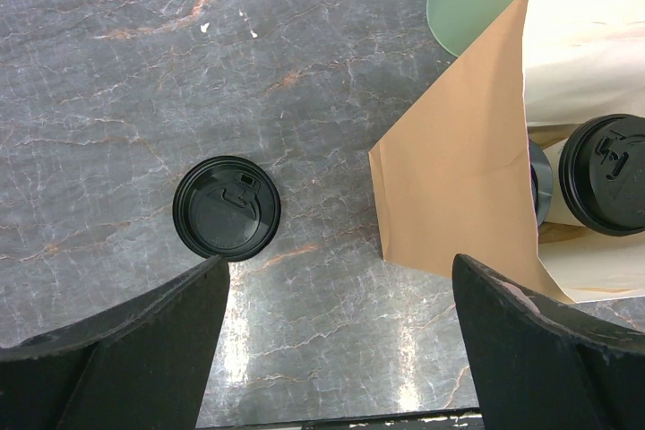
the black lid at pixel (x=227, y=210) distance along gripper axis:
143 millimeters
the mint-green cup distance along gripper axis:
321 millimeters
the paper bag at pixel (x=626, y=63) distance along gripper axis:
126 millimeters
